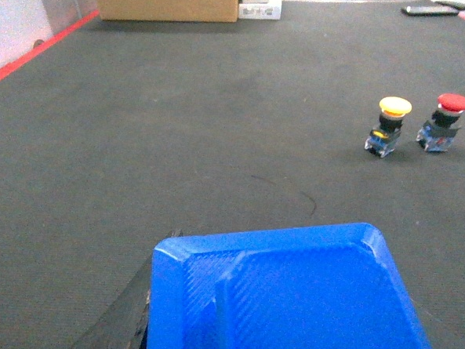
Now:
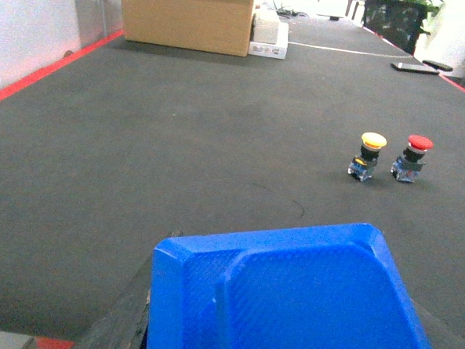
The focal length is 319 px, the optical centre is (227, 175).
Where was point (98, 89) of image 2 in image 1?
[71, 80]
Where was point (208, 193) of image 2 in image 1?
[198, 194]
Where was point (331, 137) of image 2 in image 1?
[340, 106]
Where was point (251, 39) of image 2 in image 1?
[240, 1]
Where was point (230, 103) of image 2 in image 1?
[220, 79]
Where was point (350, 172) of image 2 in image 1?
[367, 147]
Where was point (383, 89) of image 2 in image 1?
[395, 40]
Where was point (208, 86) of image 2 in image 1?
[194, 62]
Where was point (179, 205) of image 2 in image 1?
[164, 215]
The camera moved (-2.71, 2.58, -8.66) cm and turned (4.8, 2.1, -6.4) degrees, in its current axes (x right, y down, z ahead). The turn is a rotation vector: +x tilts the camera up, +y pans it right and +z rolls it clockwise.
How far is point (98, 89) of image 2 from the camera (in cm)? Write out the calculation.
Match in image 1: (71, 80)
Lens distortion: small
Corrected for the turn = (71, 80) rotated by (-4.8, -2.1, 6.4) degrees = (70, 90)
Parallax in x = 70 - 98 = -28 px
Pixels from centre = 70 - 227 = -157 px
Depth = (focal length · move right - pixels from centre · move ahead) / parallax = (319 · (-2.71) - (-157) · (-8.66)) / (-28) = (-864.49 - 1359.62) / (-28) = -2224.11 / (-28) = 79.4 cm
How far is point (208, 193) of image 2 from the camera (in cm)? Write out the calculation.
Match in image 1: (198, 194)
Lens distortion: small
Corrected for the turn = (198, 194) rotated by (-4.8, -2.1, 6.4) degrees = (182, 217)
Parallax in x = 182 - 208 = -26 px
Pixels from centre = 182 - 227 = -45 px
Depth = (focal length · move right - pixels from centre · move ahead) / parallax = (319 · (-2.71) - (-45) · (-8.66)) / (-26) = (-864.49 - 389.7) / (-26) = -1254.19 / (-26) = 48.2 cm
